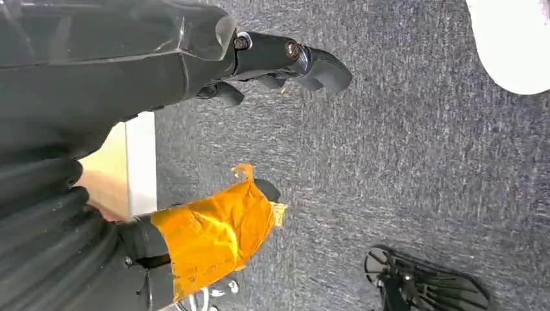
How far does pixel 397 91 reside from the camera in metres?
0.577

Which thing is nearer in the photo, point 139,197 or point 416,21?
point 416,21

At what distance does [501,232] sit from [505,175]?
104mm

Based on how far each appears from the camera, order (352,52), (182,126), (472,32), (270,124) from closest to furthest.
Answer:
1. (472,32)
2. (352,52)
3. (270,124)
4. (182,126)

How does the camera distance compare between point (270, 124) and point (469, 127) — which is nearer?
point (469, 127)

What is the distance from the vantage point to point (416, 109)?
0.558 meters

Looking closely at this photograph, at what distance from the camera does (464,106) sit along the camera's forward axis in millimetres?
504

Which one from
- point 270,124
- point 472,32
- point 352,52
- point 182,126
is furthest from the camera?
point 182,126

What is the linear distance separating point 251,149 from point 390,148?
428 millimetres

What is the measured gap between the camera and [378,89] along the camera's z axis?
0.600 metres

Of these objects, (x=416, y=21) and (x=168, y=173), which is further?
(x=168, y=173)

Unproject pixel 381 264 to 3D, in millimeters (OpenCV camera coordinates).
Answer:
(231, 246, 630)

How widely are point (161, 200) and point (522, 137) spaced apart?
1286 millimetres

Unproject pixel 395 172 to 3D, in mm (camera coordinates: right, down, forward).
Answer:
(249, 32, 598)

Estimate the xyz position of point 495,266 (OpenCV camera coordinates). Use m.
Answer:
(0.395, 0.202, 0.504)

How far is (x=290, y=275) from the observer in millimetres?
830

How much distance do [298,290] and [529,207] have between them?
0.596 metres

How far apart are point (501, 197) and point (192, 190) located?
38.29 inches

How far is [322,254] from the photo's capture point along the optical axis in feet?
2.453

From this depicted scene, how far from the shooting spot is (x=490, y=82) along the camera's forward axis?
1.567 ft

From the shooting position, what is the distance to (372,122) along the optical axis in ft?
2.022

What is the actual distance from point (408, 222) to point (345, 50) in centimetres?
40.9

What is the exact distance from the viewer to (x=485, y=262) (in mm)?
513
